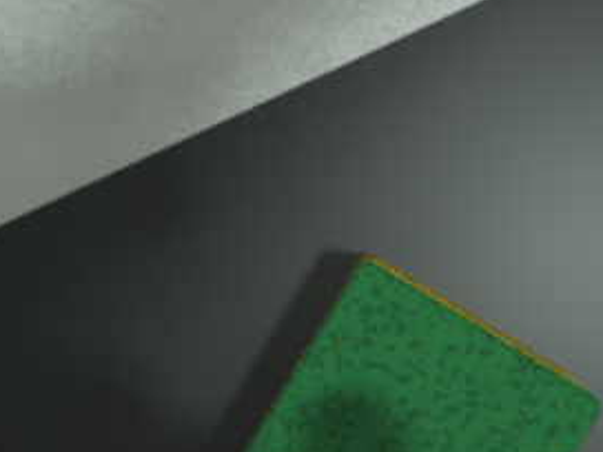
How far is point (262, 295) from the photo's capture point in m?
0.24

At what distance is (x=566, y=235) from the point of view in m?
0.23

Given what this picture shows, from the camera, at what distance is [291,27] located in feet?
0.78

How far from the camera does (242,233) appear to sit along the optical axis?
0.24 metres

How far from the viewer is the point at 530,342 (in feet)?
0.76

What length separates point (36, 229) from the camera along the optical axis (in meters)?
0.24

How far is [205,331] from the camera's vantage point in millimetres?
239

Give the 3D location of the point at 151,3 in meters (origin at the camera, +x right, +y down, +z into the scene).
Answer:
(-0.041, -0.061, 0.240)

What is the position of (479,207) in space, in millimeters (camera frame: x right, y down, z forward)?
(49, -5, 231)

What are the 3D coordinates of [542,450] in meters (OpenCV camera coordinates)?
(0.056, 0.052, 0.194)

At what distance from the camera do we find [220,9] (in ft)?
0.78

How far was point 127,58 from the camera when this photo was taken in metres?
0.24
